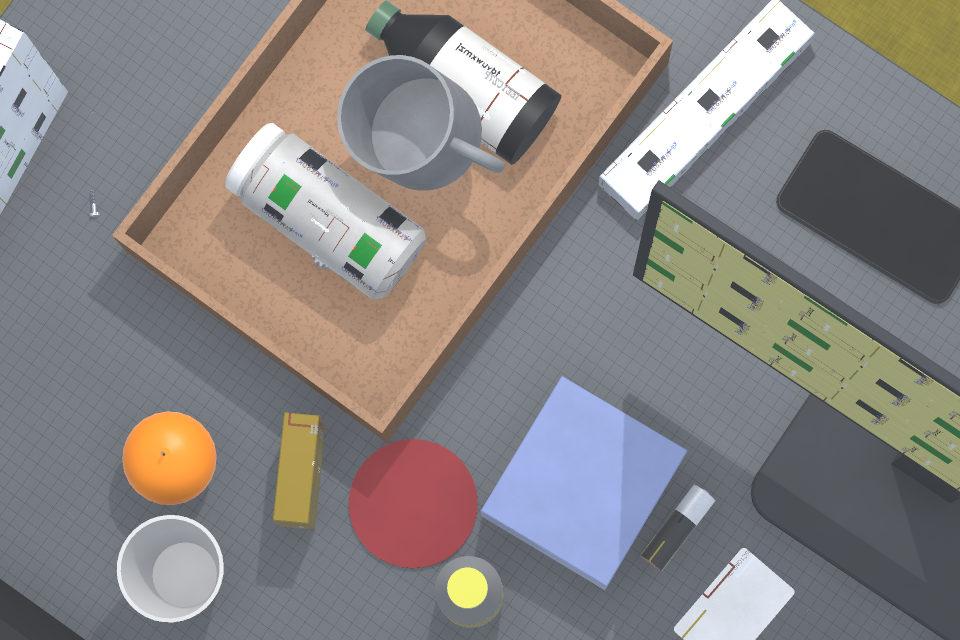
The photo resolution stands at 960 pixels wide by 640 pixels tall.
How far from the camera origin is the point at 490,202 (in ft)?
7.257

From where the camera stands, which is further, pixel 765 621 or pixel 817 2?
pixel 817 2

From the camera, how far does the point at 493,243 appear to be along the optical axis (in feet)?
7.241

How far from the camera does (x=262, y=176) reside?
83.94 inches

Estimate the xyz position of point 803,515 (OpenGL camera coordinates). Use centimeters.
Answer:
(25.3, -15.3, -216.4)

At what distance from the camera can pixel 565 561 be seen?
2.114 m

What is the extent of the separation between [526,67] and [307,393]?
1.035ft

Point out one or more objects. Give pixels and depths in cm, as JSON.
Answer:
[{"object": "jar", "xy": [325, 211], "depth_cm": 212.8}, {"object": "box", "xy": [583, 482], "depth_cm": 212.2}]

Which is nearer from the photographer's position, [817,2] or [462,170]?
[462,170]

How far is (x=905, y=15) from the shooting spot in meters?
3.141

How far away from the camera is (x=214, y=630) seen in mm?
2170

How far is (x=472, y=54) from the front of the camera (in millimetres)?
2163

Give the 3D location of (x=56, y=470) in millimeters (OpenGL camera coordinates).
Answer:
(-335, -119, -2191)

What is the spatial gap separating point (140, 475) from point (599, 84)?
481 millimetres

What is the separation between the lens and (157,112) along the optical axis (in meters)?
2.231

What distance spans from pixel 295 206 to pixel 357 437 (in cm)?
19.5

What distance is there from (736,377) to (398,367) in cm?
26.7
